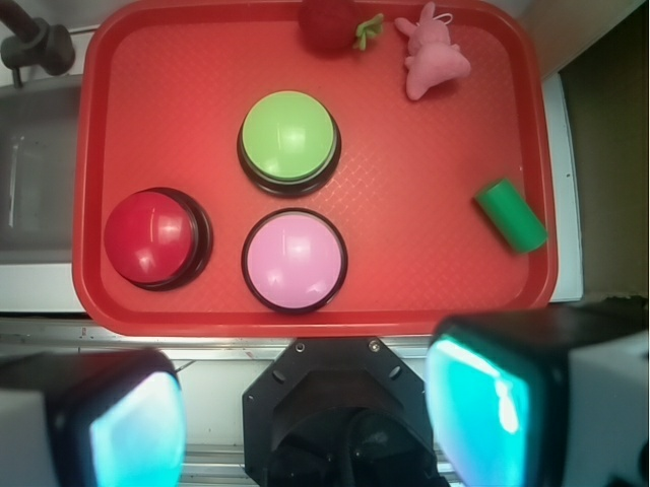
**Estimate the camera's range to the pink button at (296, 260). Answer in cm.**
25.0 centimetres

**What's the distance to the red button at (150, 236) from the camera position in cm?**
24.6 centimetres

**Find the depth of the spot at (268, 41). Answer in cm.**
29.6 centimetres

**Not the pixel distance, the real one: how far is the pink button at (296, 260) from the red button at (150, 236) in cm?**
10.9 centimetres

**How far away does the spot at (207, 340) sit from the point where this was shot in cm?**
27.2 centimetres

**In this picture, how far from the camera is the spot at (361, 22) in cm?**
27.7 centimetres

**Now determine: the spot at (278, 143) or the spot at (559, 126), which is farther from the camera?**
The spot at (559, 126)

**Need depth of the spot at (428, 61) from the camera. Answer in cm.**
27.2 centimetres

